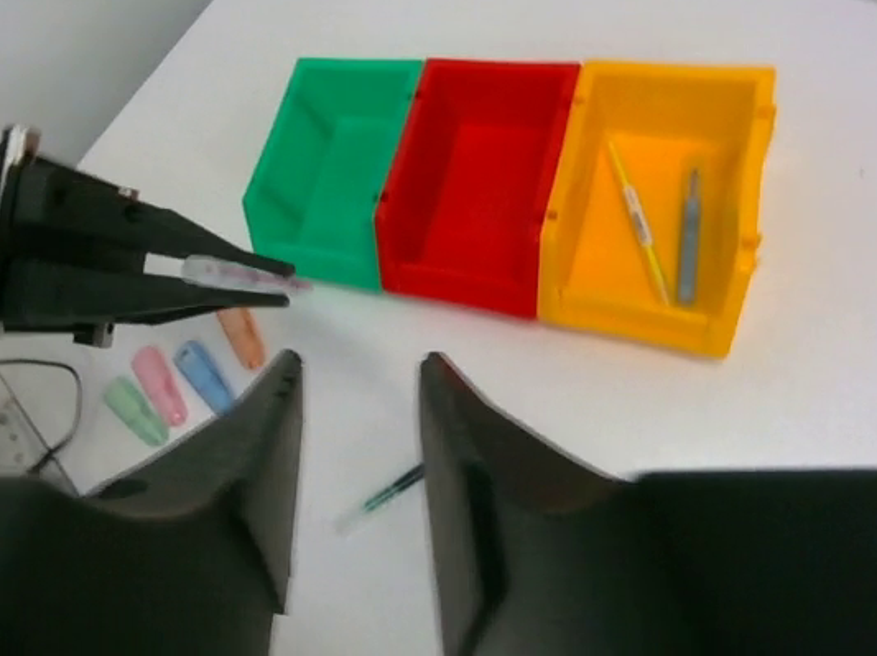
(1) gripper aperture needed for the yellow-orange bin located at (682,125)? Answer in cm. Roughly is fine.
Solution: Something like 12 cm.
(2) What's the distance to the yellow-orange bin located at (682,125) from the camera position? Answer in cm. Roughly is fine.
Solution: It's about 46 cm away.
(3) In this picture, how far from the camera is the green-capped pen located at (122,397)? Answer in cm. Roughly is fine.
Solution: Around 59 cm.
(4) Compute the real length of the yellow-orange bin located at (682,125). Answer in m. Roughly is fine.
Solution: Best guess, 0.18 m.
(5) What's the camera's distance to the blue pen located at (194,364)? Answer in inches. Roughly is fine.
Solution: Maybe 22 in.
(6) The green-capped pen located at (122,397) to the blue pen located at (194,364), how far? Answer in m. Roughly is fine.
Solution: roughly 0.08 m
